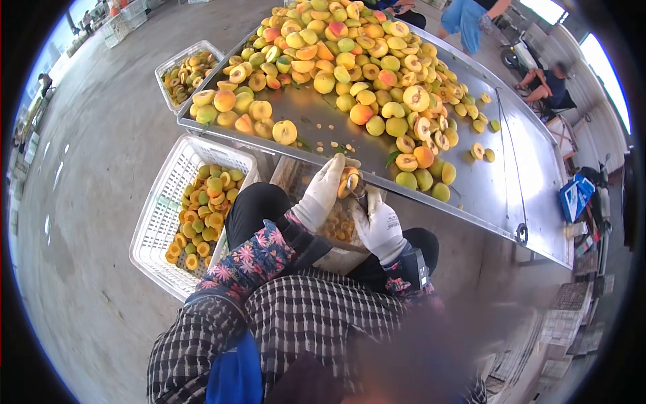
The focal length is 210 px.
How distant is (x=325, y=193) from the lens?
331 mm

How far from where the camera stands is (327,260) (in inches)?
32.29

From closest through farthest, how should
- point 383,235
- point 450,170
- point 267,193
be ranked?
point 383,235 < point 267,193 < point 450,170

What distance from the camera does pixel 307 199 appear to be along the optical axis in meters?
0.340

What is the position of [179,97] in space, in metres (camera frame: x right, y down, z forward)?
(-0.679, -0.484, 0.727)

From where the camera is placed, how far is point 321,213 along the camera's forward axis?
0.338 metres

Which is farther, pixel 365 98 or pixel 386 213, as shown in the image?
pixel 365 98

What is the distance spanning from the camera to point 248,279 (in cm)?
30.5

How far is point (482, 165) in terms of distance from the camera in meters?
0.602

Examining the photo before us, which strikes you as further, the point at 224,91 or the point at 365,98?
the point at 365,98

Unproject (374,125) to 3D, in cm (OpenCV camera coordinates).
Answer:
(14.4, -20.4, 54.2)

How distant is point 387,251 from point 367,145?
0.324 metres

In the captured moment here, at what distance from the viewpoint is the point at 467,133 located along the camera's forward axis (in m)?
0.644

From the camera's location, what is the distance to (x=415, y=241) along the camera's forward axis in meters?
0.440

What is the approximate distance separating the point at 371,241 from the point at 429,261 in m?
0.213

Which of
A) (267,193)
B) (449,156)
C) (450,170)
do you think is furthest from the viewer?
(449,156)

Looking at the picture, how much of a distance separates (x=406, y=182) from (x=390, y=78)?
0.316 m

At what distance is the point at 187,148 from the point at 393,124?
2.450 feet

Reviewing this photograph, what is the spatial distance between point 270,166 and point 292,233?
43.1 centimetres

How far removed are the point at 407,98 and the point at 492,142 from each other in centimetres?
51.9

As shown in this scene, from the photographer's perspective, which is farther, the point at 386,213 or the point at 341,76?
the point at 341,76

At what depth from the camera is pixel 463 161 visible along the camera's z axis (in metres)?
0.591

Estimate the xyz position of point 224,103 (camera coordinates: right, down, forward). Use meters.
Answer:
(-0.248, -0.242, 0.445)
